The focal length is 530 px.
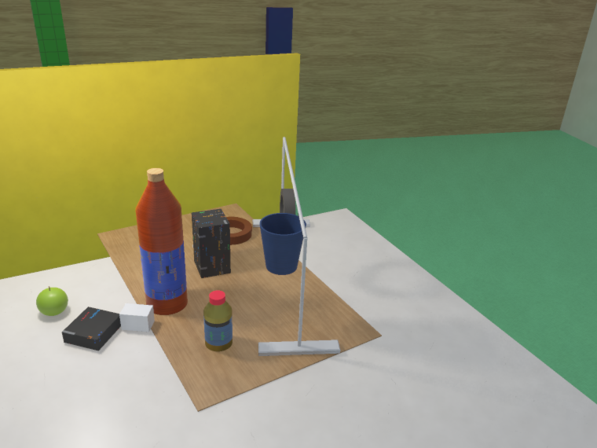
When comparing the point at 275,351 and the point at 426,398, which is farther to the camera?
the point at 275,351

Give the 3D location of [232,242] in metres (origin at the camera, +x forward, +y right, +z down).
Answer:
(1.394, -0.171, 0.048)

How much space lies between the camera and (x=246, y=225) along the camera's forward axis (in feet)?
4.727

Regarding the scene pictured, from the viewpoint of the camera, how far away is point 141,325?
1075 millimetres

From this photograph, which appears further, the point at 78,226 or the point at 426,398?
the point at 78,226

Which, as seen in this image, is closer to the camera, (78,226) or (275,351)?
(275,351)

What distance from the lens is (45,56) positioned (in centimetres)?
223.4

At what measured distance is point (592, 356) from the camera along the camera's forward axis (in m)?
1.979

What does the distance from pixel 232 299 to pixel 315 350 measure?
24.8 cm

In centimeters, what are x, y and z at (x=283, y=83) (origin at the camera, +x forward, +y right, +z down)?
(174.0, -5.0, -45.6)

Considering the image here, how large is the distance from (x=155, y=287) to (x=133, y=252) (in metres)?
0.279

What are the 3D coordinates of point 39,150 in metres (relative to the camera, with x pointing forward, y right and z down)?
(1.482, -0.715, -0.203)

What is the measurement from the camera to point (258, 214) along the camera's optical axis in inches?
75.81

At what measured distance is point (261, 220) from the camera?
3.344 ft

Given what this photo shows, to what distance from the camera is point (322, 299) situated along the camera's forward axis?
1.204 m

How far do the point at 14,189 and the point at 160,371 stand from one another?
0.824 metres

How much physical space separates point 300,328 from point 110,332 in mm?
379

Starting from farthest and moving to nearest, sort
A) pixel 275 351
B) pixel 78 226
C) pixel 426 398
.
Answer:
pixel 78 226 → pixel 275 351 → pixel 426 398

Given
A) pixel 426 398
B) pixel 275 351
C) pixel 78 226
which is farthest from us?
pixel 78 226

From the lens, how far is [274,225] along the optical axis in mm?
1053

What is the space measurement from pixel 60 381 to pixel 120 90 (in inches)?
33.97

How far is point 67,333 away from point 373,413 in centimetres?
59.7

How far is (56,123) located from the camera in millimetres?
1472
